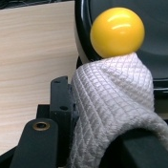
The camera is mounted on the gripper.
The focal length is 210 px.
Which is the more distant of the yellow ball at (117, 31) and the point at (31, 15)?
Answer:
point at (31, 15)
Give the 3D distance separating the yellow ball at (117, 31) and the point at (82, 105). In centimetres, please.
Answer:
5.7
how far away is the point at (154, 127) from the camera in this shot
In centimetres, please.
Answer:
7.3
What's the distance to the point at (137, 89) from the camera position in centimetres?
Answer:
9.4
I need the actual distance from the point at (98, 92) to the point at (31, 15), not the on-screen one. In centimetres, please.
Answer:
38.6
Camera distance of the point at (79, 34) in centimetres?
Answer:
15.7
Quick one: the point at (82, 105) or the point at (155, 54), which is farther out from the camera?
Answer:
point at (155, 54)
